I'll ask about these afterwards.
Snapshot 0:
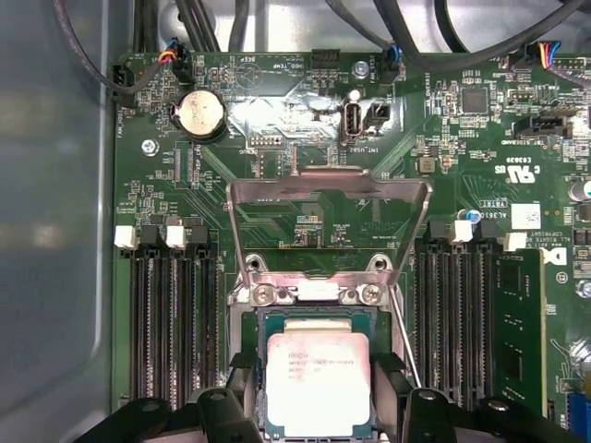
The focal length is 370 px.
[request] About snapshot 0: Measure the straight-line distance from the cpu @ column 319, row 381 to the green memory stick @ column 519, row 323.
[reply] 82 millimeters.
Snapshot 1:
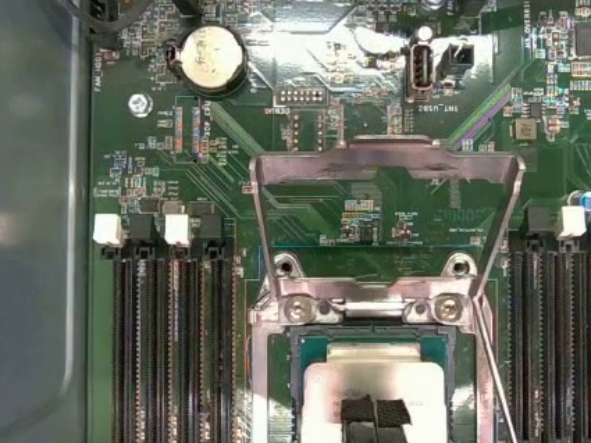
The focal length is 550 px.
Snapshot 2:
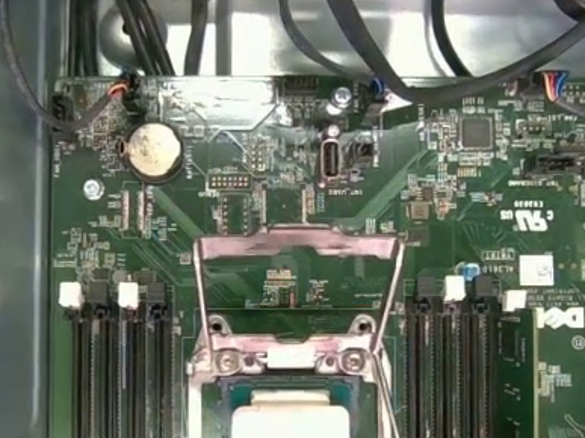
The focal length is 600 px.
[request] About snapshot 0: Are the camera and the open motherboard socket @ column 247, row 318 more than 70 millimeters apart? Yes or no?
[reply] Yes.
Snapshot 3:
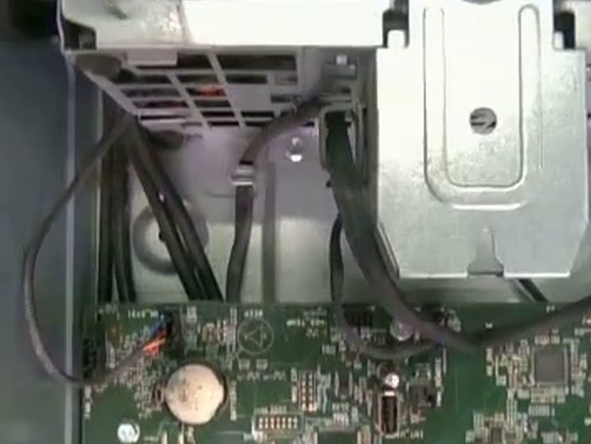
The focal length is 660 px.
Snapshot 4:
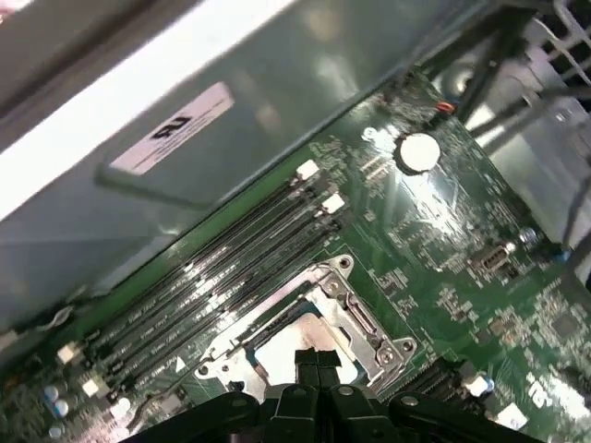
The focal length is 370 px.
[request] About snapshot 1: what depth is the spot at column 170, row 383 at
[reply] 177 millimeters.
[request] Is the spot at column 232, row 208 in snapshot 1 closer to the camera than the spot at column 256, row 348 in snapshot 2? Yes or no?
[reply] Yes.
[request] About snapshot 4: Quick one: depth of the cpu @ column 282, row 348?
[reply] 189 millimeters.
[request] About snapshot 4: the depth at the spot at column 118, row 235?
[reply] 130 millimeters.
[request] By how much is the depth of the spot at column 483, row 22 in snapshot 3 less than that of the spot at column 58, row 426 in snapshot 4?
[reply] 42 millimeters.
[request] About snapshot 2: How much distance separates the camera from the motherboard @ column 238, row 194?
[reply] 232 millimeters.
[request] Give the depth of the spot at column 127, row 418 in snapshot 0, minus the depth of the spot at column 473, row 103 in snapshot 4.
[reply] -115 millimeters.
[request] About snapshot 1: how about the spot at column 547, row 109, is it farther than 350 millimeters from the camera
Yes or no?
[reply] No.
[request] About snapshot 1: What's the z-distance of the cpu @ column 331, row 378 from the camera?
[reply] 167 millimeters.
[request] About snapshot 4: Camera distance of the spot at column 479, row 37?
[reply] 213 millimeters.
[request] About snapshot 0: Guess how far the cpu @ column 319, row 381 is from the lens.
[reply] 148 millimeters.
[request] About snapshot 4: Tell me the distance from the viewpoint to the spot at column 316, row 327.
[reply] 189 millimeters.
